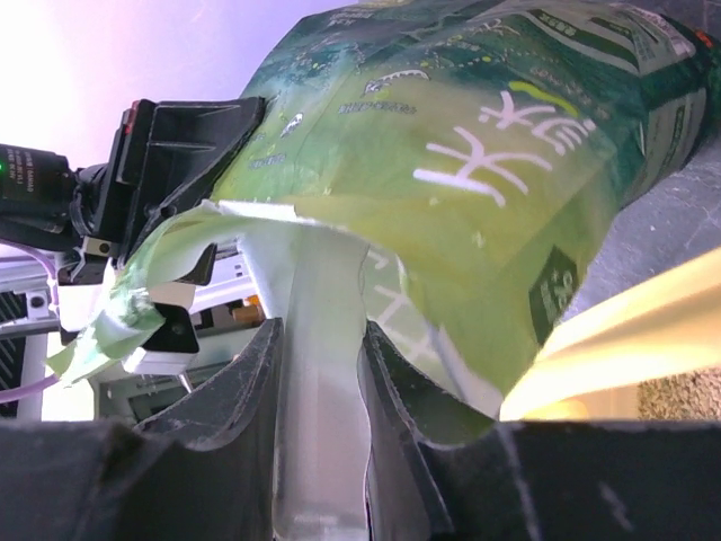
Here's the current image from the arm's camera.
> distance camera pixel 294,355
It's roughly 12.6cm from the lens.
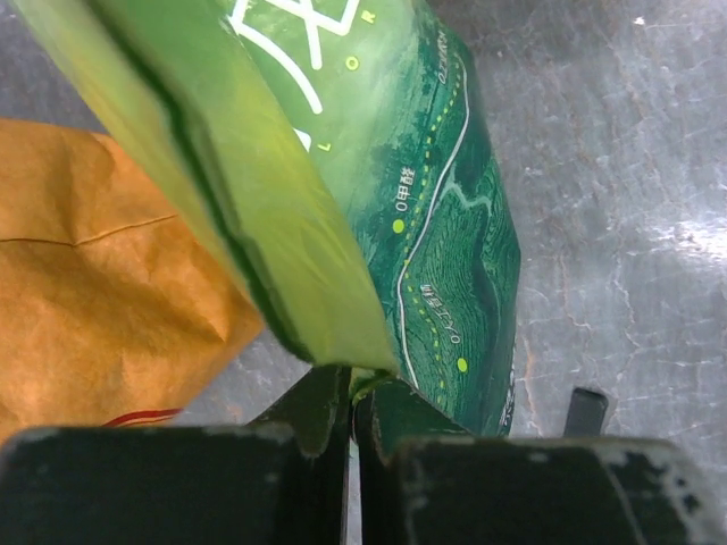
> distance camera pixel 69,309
It's roughly 27.4cm from the lens.
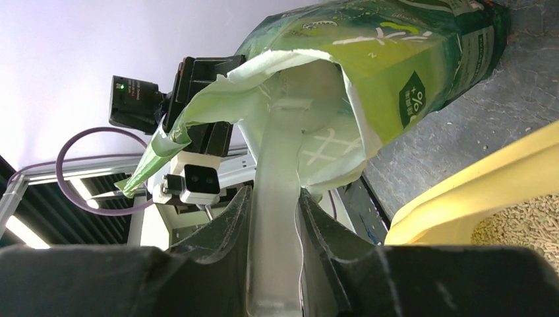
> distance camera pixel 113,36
It's roughly 68.5cm from the lens.
